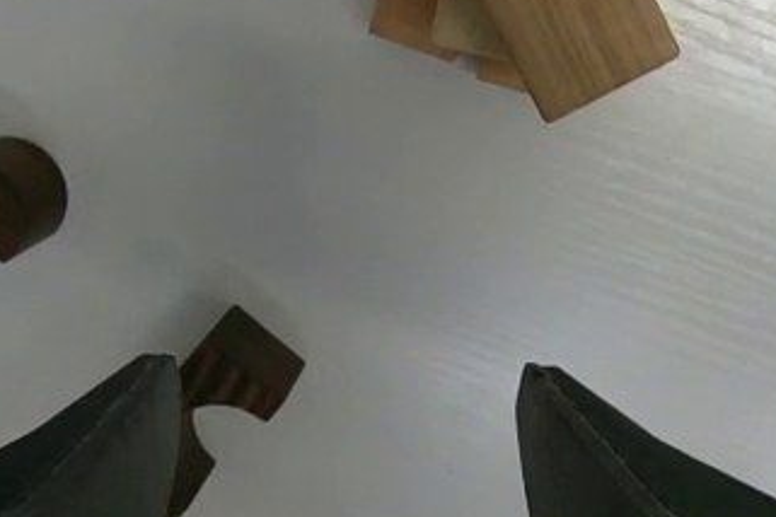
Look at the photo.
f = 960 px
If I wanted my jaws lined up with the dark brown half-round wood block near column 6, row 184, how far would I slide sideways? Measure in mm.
I'd say 96 millimeters to the left.
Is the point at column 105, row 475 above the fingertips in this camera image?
No.
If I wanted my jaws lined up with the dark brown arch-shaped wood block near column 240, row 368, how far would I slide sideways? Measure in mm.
I'd say 30 millimeters to the left.
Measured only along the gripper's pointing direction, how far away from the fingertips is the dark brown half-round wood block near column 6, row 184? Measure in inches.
4.3 inches from the fingertips.
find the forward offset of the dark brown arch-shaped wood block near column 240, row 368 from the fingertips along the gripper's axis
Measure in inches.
About 2.8 inches.
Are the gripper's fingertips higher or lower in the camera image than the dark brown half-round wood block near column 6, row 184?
The gripper's fingertips are lower in the camera image.
